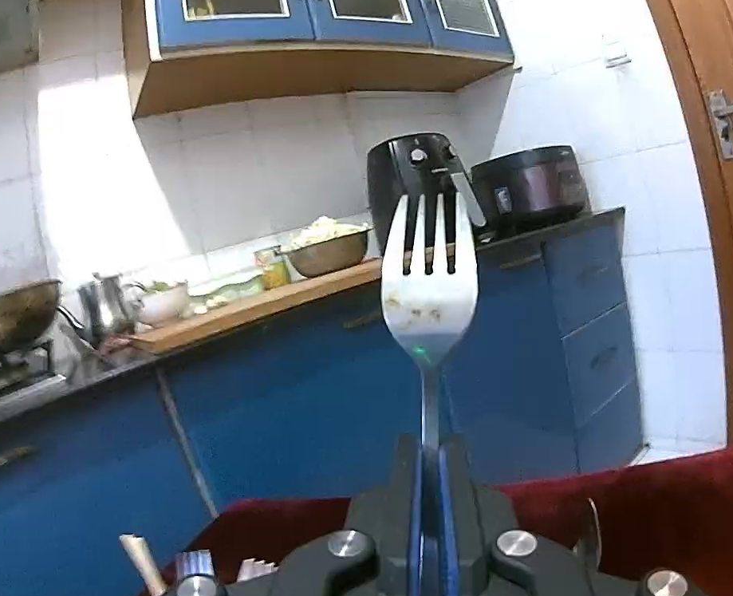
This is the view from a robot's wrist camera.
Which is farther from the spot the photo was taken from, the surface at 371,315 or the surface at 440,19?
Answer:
the surface at 440,19
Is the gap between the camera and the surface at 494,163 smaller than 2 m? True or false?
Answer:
true
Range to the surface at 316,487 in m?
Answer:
0.73 m
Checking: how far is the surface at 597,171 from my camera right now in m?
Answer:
1.29 m
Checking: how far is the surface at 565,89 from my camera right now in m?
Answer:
1.30 m
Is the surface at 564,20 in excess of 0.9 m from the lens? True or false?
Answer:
true
